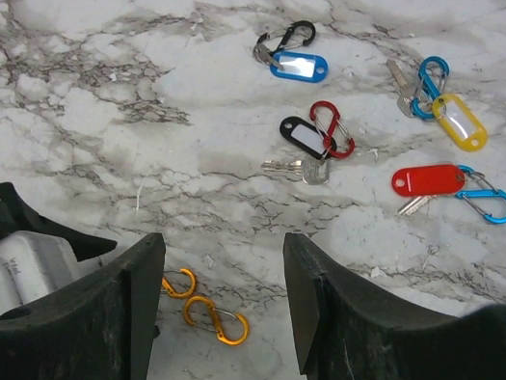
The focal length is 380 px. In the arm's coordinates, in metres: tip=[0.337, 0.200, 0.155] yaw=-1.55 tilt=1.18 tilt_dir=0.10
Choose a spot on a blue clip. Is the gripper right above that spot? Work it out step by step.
Blue clip: pixel (491, 192)
Going straight down, the gripper lands at: (262, 271)
Error right in the picture ≈ 0.164 m
Error up in the picture ≈ 0.051 m
Picture right, in the arm's axes = (cos(yaw), sin(yaw)) = (cos(-1.55), sin(-1.55)) = (0.021, -1.000)
Picture up, in the arm's axes = (-sin(yaw), cos(yaw)) = (1.000, 0.021)
Move = error right × picture right + error up × picture up = 0.164 × (0.021, -1.000) + 0.051 × (1.000, 0.021) = (0.054, -0.163) m
Goal = tip + move = (0.337, 0.200) + (0.054, -0.163) = (0.391, 0.037) m
Length of the move = √(0.054² + (-0.163)²) = 0.172 m
Lined up (within 0.02 m)? 0.172 ≥ 0.02, so no
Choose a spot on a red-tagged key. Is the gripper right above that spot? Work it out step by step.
Red-tagged key: pixel (437, 179)
Going straight down, the gripper lands at: (262, 271)
Error right in the picture ≈ 0.129 m
Error up in the picture ≈ 0.061 m
Picture right, in the arm's axes = (cos(yaw), sin(yaw)) = (cos(-1.55), sin(-1.55)) = (0.021, -1.000)
Picture up, in the arm's axes = (-sin(yaw), cos(yaw)) = (1.000, 0.021)
Move = error right × picture right + error up × picture up = 0.129 × (0.021, -1.000) + 0.061 × (1.000, 0.021) = (0.064, -0.128) m
Goal = tip + move = (0.337, 0.200) + (0.064, -0.128) = (0.401, 0.072) m
Length of the move = √(0.064² + (-0.128)²) = 0.143 m
Lined up (within 0.02 m)? 0.143 ≥ 0.02, so no
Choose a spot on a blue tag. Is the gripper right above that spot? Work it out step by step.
Blue tag: pixel (302, 67)
Going straight down, the gripper lands at: (262, 271)
Error right in the picture ≈ 0.038 m
Error up in the picture ≈ 0.165 m
Picture right, in the arm's axes = (cos(yaw), sin(yaw)) = (cos(-1.55), sin(-1.55)) = (0.021, -1.000)
Picture up, in the arm's axes = (-sin(yaw), cos(yaw)) = (1.000, 0.021)
Move = error right × picture right + error up × picture up = 0.038 × (0.021, -1.000) + 0.165 × (1.000, 0.021) = (0.166, -0.035) m
Goal = tip + move = (0.337, 0.200) + (0.166, -0.035) = (0.503, 0.165) m
Length of the move = √(0.166² + (-0.035)²) = 0.170 m
Lined up (within 0.02 m)? 0.170 ≥ 0.02, so no
